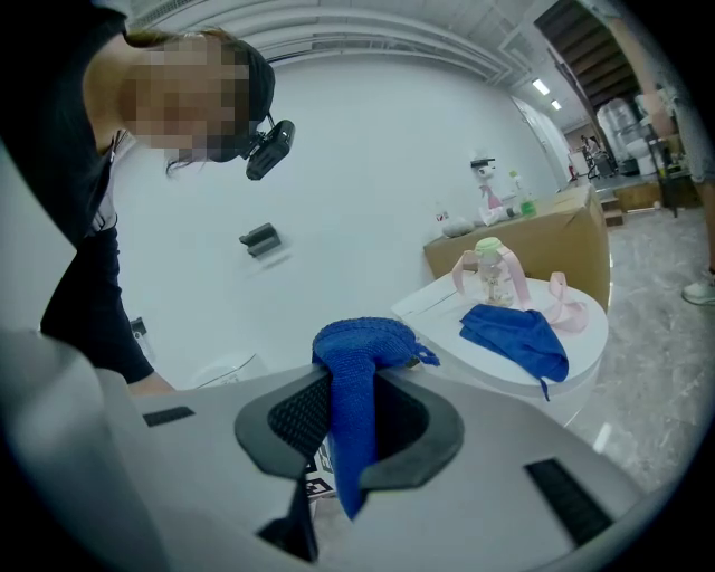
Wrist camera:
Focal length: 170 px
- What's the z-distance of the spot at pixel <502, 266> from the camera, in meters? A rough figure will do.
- around 0.33 m
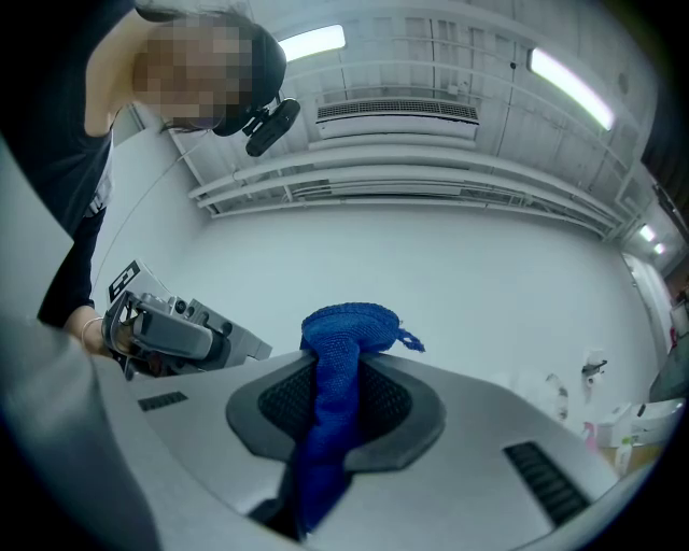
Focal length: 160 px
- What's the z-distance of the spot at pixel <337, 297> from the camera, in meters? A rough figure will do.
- around 0.98 m
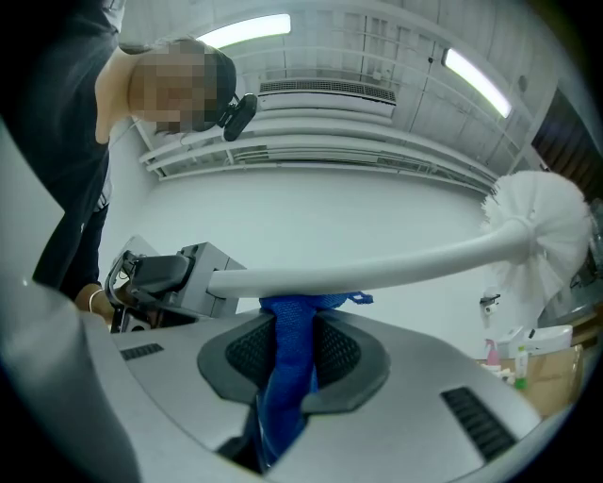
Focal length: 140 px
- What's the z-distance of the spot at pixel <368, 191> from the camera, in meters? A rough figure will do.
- around 1.30 m
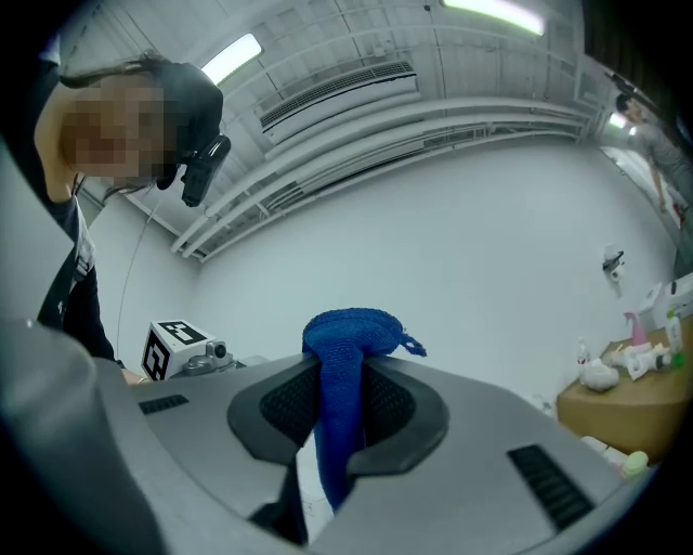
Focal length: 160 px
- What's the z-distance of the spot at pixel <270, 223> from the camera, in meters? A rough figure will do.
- around 1.66 m
